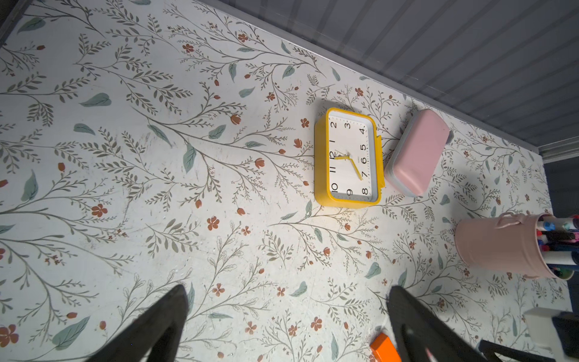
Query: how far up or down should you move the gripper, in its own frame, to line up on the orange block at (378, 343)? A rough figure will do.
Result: down: 0.25 m
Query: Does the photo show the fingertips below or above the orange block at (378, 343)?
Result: above
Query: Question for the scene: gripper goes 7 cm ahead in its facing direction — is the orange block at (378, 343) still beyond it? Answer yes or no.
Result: yes
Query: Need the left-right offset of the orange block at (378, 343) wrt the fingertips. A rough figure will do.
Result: right: 0.13 m
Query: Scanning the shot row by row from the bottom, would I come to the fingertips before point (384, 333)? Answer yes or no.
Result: no
